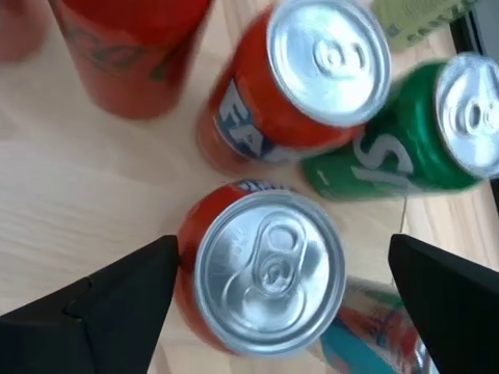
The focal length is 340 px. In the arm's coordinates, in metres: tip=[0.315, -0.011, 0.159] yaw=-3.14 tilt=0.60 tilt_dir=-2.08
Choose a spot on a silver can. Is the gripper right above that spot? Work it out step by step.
Silver can: at (269, 268)
Where the gripper would land: (283, 247)
Gap right in the picture ≈ -0.005 m
Gap up in the picture ≈ -0.007 m
Picture right, in the arm's axes = (cos(yaw), sin(yaw)) = (cos(-3.14), sin(-3.14)) = (-1.000, -0.002)
Picture up, in the arm's axes = (-sin(yaw), cos(yaw)) = (0.002, -1.000)
Move = gap right * picture right + gap up * picture up = -0.005 * (-1.000, -0.002) + (-0.007) * (0.002, -1.000) = (0.005, 0.007) m
Target = tip + move = (0.315, -0.011) + (0.005, 0.007) = (0.320, -0.004) m
Length of the move = sqrt(0.005^2 + 0.007^2) = 0.009 m
Lined up (within 0.02 m)? 0.009 < 0.02, so yes
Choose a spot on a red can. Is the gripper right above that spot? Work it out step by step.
Red can: at (132, 37)
Where the gripper would land: (283, 247)
Gap right in the picture ≈ -0.053 m
Gap up in the picture ≈ 0.074 m
Picture right, in the arm's axes = (cos(yaw), sin(yaw)) = (cos(-3.14), sin(-3.14)) = (-1.000, -0.002)
Picture up, in the arm's axes = (-sin(yaw), cos(yaw)) = (0.002, -1.000)
Move = gap right * picture right + gap up * picture up = -0.053 * (-1.000, -0.002) + 0.074 * (0.002, -1.000) = (0.053, -0.074) m
Target = tip + move = (0.315, -0.011) + (0.053, -0.074) = (0.368, -0.085) m
Length of the move = sqrt(0.053^2 + (-0.074)^2) = 0.091 m
Lined up (within 0.02 m)? 0.091 >= 0.02, so no
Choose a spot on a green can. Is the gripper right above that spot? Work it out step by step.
Green can: at (440, 141)
Where the gripper would land: (283, 247)
Gap right in the picture ≈ 0.074 m
Gap up in the picture ≈ 0.045 m
Picture right, in the arm's axes = (cos(yaw), sin(yaw)) = (cos(-3.14), sin(-3.14)) = (-1.000, -0.002)
Picture up, in the arm's axes = (-sin(yaw), cos(yaw)) = (0.002, -1.000)
Move = gap right * picture right + gap up * picture up = 0.074 * (-1.000, -0.002) + 0.045 * (0.002, -1.000) = (-0.074, -0.045) m
Target = tip + move = (0.315, -0.011) + (-0.074, -0.045) = (0.241, -0.056) m
Length of the move = sqrt((-0.074)^2 + (-0.045)^2) = 0.087 m
Lined up (within 0.02 m)? 0.087 >= 0.02, so no
